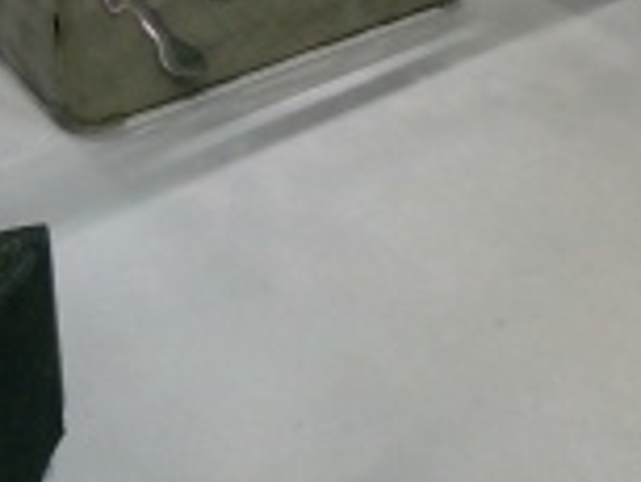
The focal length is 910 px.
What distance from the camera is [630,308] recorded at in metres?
0.216

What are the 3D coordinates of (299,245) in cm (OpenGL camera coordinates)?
(-0.5, -0.1, -21.2)

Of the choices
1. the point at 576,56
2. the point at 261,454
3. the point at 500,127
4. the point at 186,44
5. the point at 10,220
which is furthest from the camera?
the point at 576,56

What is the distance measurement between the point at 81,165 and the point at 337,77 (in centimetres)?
8.2

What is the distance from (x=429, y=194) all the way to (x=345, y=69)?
0.054 metres

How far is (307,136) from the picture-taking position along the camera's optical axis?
9.48 inches

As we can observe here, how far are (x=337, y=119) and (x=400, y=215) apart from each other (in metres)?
0.038

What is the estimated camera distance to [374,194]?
229 mm

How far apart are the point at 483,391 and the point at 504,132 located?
0.093m

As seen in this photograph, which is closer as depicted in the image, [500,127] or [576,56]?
[500,127]

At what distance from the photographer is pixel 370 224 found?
22.2 centimetres

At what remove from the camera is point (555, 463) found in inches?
7.18

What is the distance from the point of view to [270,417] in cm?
17.8

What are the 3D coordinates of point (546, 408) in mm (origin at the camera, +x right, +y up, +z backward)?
(47, -35, -192)

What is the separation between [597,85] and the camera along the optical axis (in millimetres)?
283

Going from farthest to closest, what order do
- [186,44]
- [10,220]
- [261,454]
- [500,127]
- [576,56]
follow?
[576,56]
[500,127]
[186,44]
[10,220]
[261,454]

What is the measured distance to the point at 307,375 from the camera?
0.612 ft

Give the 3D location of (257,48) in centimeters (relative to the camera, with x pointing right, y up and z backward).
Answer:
(-1.7, 5.2, -24.4)

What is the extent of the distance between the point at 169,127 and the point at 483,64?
0.343ft

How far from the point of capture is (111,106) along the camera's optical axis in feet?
0.731

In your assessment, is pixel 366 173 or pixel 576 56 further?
pixel 576 56

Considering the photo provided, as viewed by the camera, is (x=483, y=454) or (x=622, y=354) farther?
(x=622, y=354)

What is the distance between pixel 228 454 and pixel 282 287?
1.74 inches
